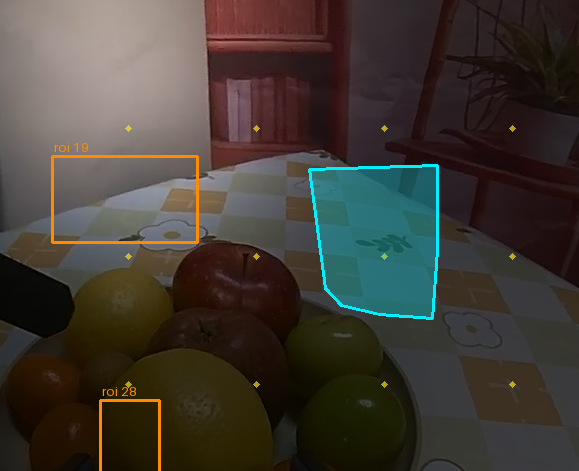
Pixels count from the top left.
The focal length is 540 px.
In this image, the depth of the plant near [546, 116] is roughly 0.791 m.
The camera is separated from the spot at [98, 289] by 0.252 m.
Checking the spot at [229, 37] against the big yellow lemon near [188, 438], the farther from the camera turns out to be the spot at [229, 37].
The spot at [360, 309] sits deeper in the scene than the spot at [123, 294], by 0.104 m.
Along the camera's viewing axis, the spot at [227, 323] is 0.222 m out.
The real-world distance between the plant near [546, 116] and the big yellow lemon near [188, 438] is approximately 0.823 m.
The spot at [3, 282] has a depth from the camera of 0.145 m.
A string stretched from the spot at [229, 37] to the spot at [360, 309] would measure 0.561 m.
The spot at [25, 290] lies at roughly 0.152 m from the camera.
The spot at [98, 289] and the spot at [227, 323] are 0.073 m apart.
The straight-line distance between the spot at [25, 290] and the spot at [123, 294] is 0.100 m.
